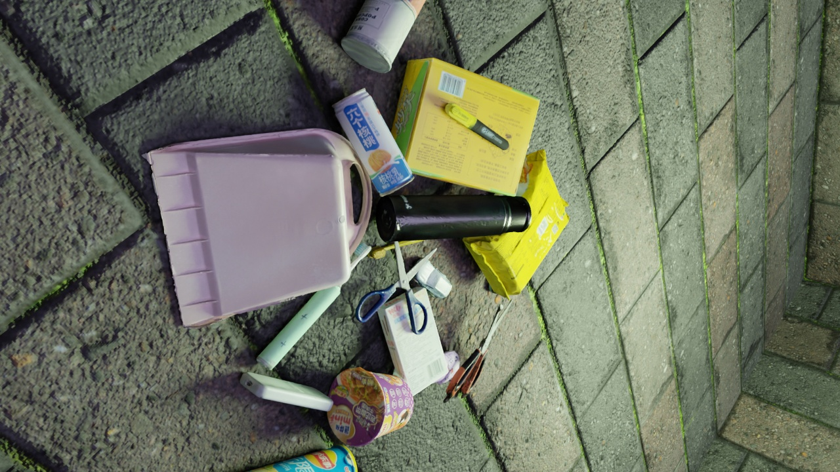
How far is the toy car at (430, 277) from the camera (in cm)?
98.7
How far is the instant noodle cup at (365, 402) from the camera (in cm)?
91.5
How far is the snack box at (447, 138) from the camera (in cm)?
89.3
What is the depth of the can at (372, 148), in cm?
79.0
